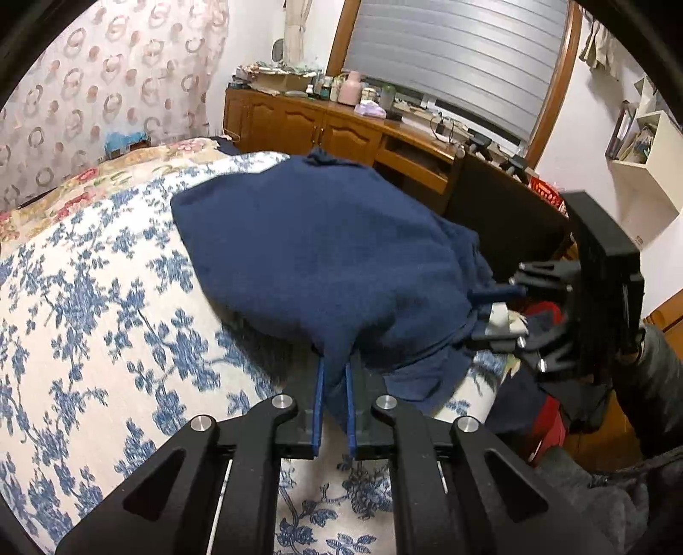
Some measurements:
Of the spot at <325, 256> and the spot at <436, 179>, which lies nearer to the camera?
spot at <325, 256>
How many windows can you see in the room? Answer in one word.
One
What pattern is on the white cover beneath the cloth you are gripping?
Blue floral print
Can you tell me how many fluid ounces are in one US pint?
There are 16 US fluid ounces in one US pint.
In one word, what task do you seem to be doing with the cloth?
Folding
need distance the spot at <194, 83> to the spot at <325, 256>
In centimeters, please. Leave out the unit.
212.6
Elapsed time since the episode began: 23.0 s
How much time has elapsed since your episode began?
23.0 s have elapsed since the episode began.
